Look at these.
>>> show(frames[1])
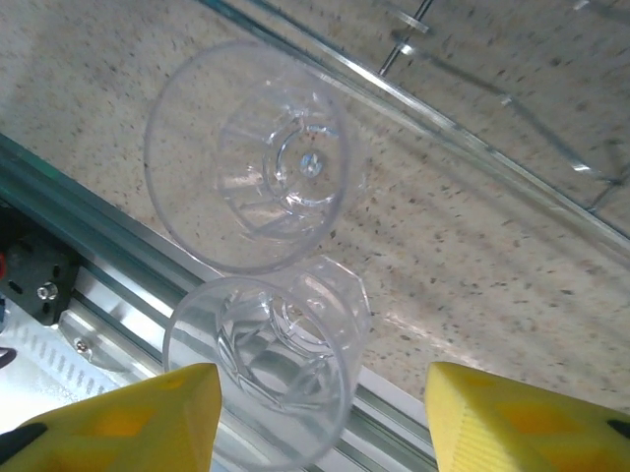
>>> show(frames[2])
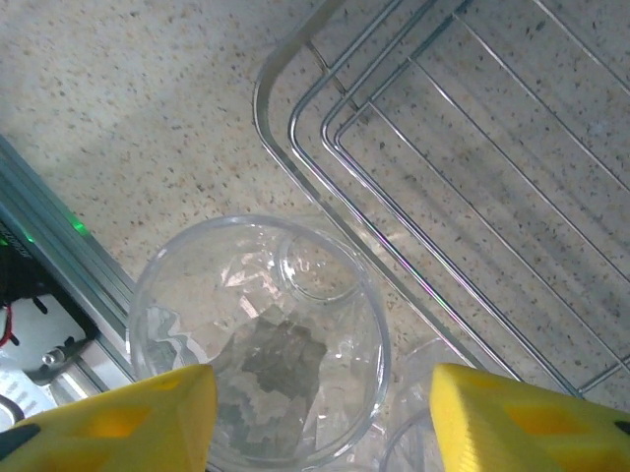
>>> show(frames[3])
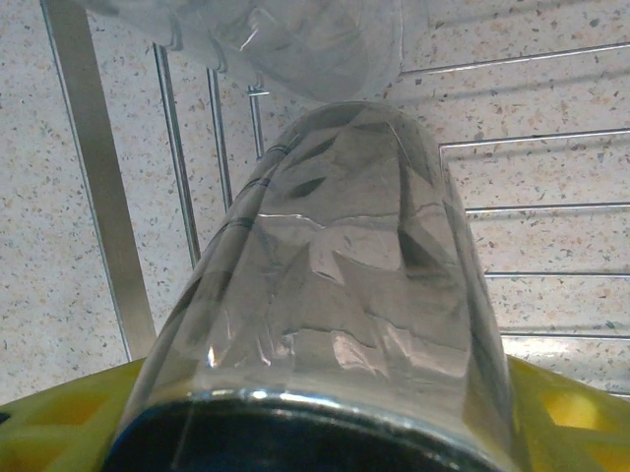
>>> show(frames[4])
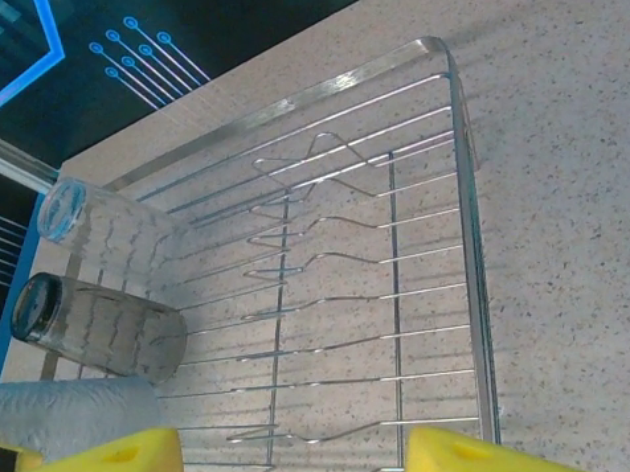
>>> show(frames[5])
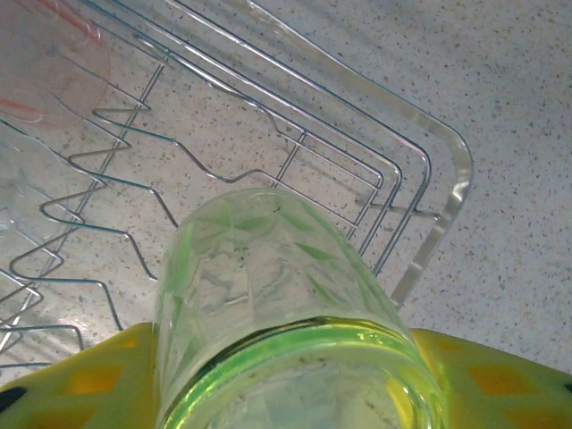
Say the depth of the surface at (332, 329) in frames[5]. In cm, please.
6.0 cm.

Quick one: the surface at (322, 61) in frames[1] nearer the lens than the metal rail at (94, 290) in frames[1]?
Yep.

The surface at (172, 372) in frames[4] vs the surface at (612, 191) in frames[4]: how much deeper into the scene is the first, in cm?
15.3 cm.

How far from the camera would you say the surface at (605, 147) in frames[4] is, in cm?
37.1 cm.

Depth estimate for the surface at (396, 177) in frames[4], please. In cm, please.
46.4 cm.

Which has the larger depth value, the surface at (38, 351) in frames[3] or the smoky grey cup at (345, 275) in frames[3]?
The surface at (38, 351) in frames[3].

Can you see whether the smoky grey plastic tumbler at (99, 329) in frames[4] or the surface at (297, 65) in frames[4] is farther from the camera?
The surface at (297, 65) in frames[4].

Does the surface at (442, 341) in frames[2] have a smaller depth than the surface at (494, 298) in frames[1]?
Nope.

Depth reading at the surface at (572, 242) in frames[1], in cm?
18.7 cm.

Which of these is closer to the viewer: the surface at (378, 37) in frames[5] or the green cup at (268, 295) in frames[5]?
The green cup at (268, 295) in frames[5].

